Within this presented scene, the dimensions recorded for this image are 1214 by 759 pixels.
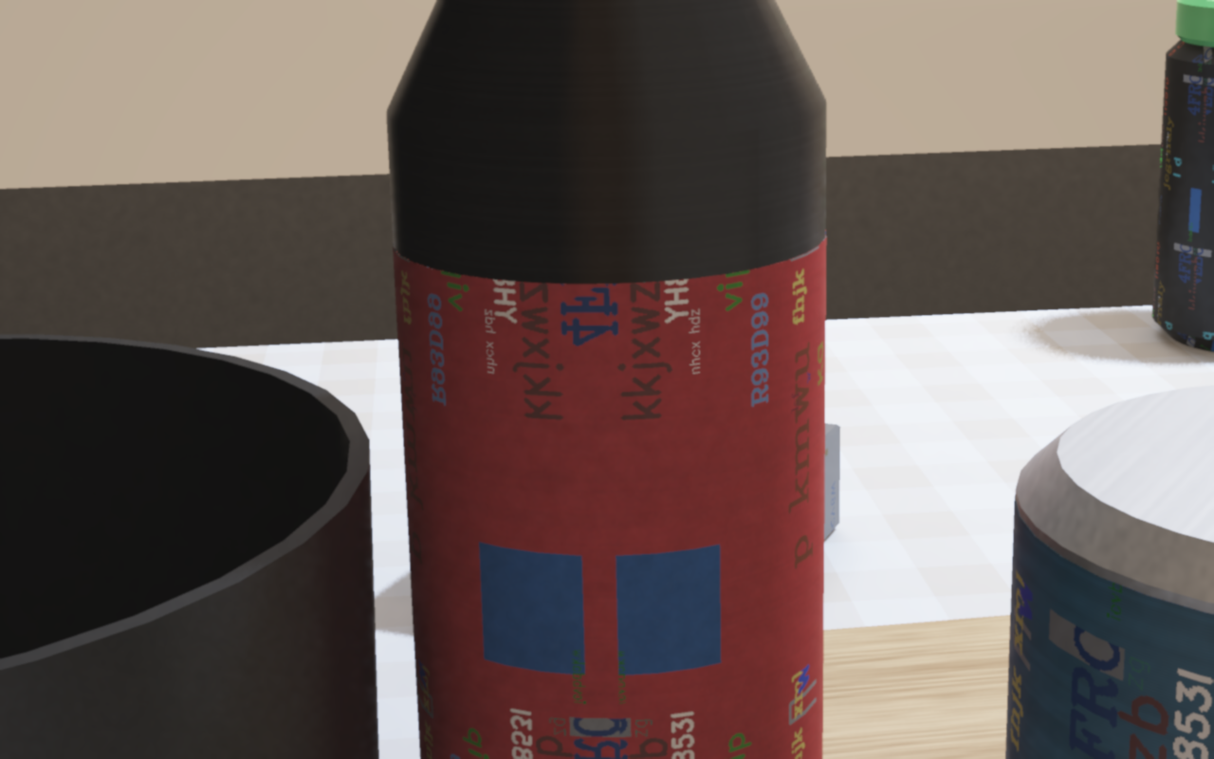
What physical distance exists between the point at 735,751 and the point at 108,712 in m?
0.107

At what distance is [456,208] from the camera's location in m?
0.289

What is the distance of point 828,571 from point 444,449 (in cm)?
22.3

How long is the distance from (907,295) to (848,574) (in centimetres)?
307.7

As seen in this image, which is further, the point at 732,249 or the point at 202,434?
the point at 202,434

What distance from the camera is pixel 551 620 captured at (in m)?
0.300

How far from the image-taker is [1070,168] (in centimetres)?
467.6

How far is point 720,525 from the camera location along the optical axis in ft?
0.979

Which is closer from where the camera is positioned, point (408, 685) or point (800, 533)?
point (800, 533)

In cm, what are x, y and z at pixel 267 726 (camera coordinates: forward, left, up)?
(26.3, 4.4, -4.5)

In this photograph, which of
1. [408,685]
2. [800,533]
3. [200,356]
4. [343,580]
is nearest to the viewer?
[343,580]

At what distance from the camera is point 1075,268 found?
12.159 ft

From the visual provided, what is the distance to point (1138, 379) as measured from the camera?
0.665 meters

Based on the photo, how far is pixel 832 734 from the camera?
1.374 feet

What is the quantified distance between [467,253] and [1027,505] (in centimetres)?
11.2

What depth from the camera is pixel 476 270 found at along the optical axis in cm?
29.0

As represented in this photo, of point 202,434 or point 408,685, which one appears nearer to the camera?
point 202,434

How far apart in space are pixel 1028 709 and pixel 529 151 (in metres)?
0.115

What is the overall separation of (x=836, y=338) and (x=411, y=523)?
421 millimetres

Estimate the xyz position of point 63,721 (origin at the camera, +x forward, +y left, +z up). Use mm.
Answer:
(235, 63, -40)

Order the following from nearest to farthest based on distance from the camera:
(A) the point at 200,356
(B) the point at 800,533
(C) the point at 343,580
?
(C) the point at 343,580, (B) the point at 800,533, (A) the point at 200,356

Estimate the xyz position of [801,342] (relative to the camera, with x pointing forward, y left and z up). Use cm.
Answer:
(30.3, -2.9, 0.6)

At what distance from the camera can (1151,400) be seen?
0.731 ft
